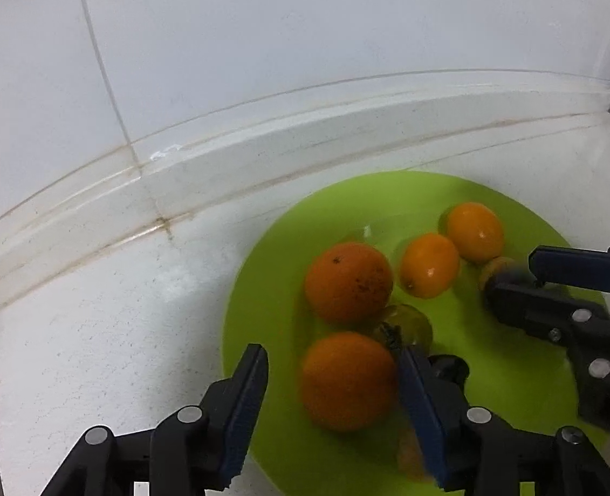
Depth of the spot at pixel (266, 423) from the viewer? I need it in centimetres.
Around 11.9 cm.

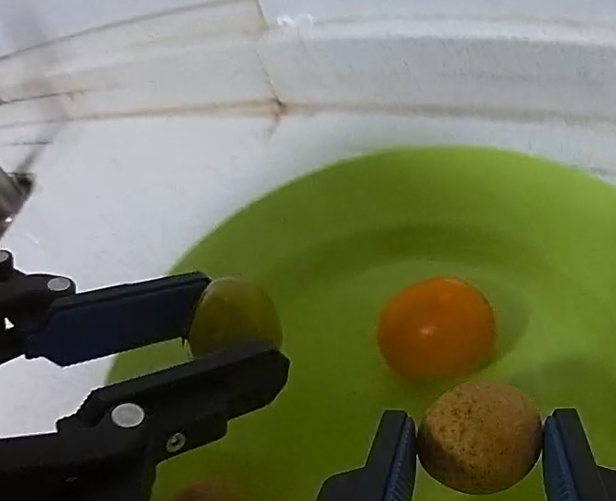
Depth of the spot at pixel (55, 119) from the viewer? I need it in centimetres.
Around 40.2 cm.

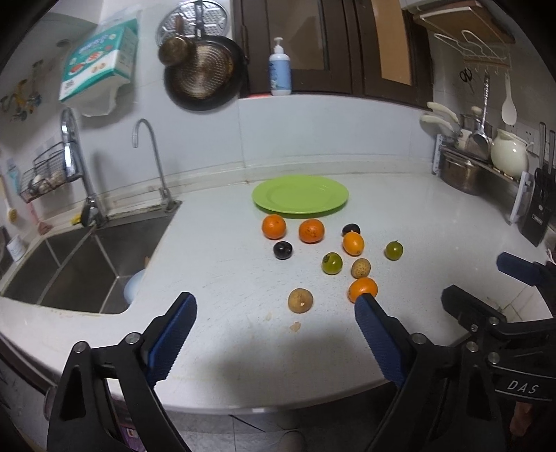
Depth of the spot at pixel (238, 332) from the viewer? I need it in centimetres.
Around 20.9 cm.

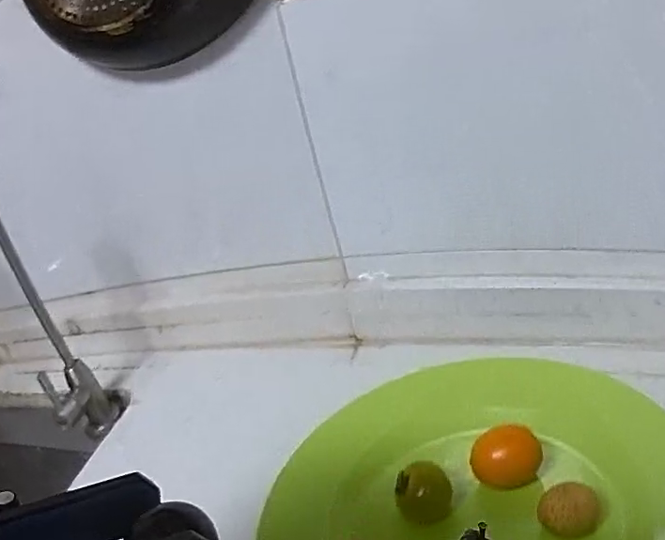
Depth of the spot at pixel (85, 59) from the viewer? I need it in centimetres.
Around 38.0 cm.

